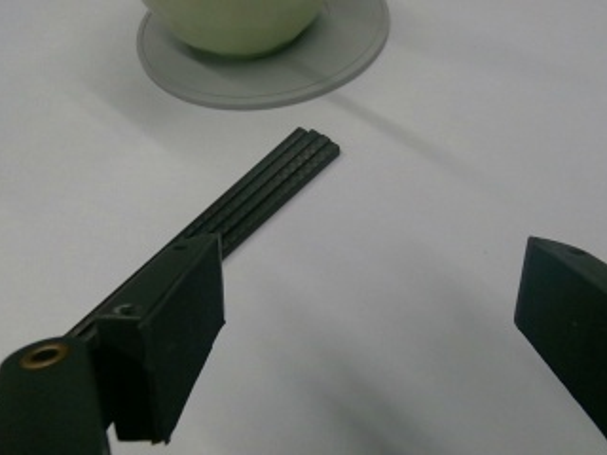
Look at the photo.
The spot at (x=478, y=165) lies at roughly 19 centimetres from the camera.
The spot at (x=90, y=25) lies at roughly 28 centimetres from the camera.
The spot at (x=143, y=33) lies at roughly 27 centimetres from the camera.
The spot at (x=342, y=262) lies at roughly 17 centimetres from the camera.
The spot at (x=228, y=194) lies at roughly 19 centimetres from the camera.
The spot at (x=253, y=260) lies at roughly 18 centimetres from the camera.
